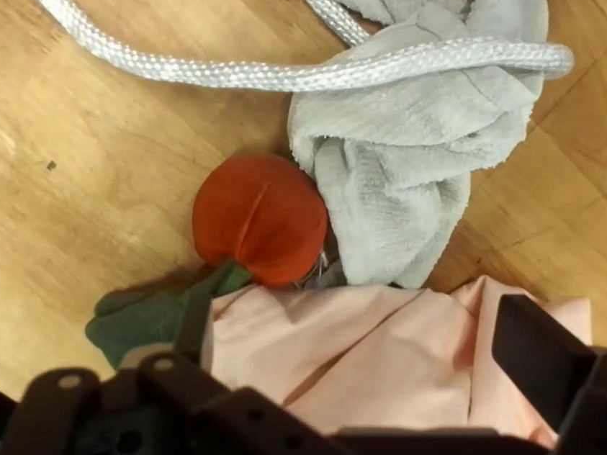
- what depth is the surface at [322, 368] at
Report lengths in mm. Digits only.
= 361
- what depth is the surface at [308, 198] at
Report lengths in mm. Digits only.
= 297
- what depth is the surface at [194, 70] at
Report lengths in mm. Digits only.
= 282
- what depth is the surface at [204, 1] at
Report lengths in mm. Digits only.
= 311
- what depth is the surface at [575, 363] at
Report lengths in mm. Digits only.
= 130
